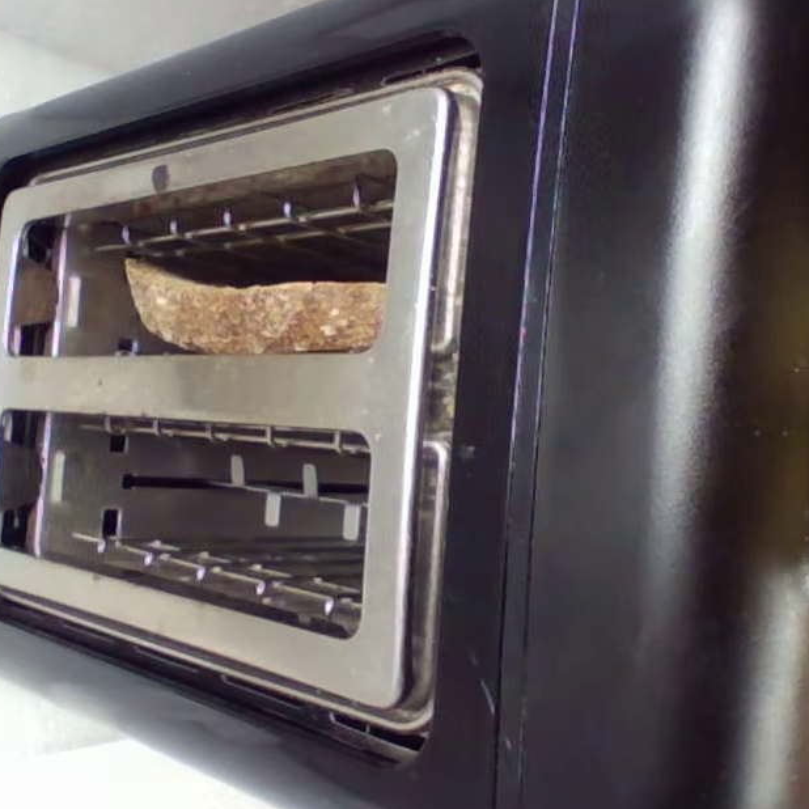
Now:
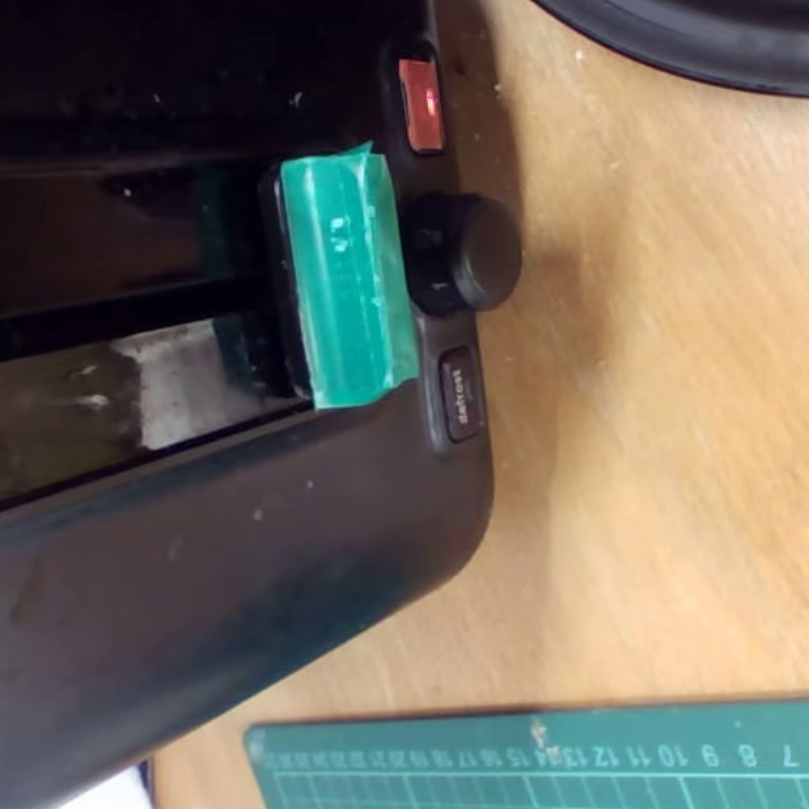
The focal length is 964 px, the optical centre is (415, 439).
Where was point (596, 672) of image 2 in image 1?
out of view
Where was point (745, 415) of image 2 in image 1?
out of view
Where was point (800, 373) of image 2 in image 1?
out of view
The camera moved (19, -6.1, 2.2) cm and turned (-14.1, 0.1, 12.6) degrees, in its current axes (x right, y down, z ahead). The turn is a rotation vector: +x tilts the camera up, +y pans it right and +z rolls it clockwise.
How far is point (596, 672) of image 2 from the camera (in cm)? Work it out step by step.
Same point in image 1: out of view, so can't triangulate
Estimated depth ≈ 33.9 cm
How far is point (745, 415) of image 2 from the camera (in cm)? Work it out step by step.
Same point in image 1: out of view, so can't triangulate
Estimated depth ≈ 28.0 cm
